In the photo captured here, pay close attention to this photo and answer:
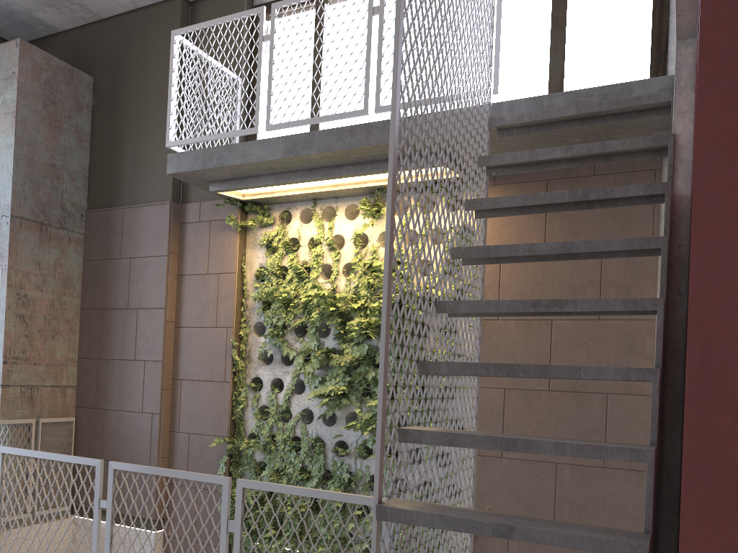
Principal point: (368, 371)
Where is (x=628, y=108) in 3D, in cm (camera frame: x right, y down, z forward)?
(142, -144, 346)

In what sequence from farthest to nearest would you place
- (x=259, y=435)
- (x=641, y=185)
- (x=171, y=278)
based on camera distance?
(x=171, y=278)
(x=259, y=435)
(x=641, y=185)

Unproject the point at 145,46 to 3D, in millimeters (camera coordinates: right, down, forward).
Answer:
(-2199, -3208, 6230)

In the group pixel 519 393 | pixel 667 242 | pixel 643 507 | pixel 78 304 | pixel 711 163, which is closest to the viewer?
pixel 711 163

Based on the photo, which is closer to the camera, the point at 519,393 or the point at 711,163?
the point at 711,163

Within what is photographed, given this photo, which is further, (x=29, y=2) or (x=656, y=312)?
(x=29, y=2)

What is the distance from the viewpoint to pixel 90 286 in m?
6.45

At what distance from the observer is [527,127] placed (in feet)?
12.3

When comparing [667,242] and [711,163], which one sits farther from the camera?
[667,242]

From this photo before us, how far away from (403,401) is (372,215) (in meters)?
3.01

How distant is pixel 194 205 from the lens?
602cm

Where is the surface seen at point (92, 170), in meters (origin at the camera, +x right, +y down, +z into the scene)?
(-2.85, -2.08, 6.51)

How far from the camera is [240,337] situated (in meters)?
5.86

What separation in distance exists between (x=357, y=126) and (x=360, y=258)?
4.23 ft

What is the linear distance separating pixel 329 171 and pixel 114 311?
9.49 feet

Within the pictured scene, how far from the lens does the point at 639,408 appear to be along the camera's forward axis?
4188mm

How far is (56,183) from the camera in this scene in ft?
20.4

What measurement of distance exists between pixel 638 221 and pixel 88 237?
5216 mm

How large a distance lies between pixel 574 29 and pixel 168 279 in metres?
4.03

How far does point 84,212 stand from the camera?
6.51m

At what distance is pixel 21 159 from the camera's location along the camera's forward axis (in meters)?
5.88

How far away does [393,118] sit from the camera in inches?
99.6

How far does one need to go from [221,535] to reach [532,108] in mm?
2994
